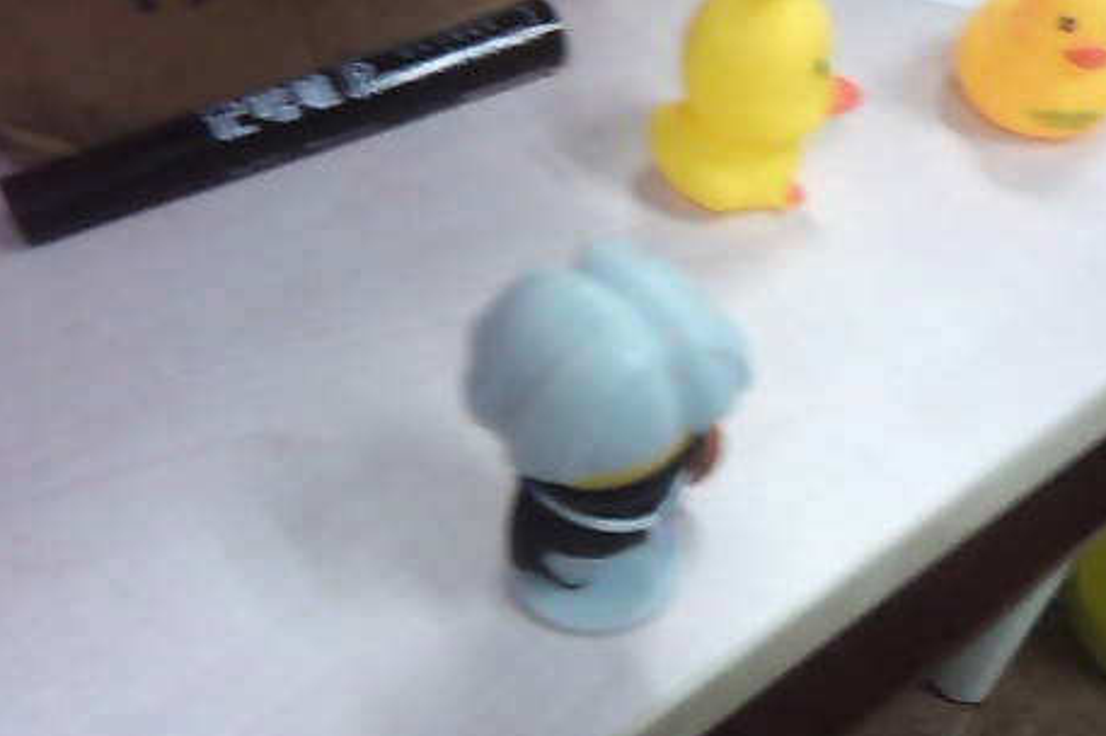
The object referred to as the black marker pen is roughly 138 mm long.
Measured across, the black marker pen comes to 17 mm.
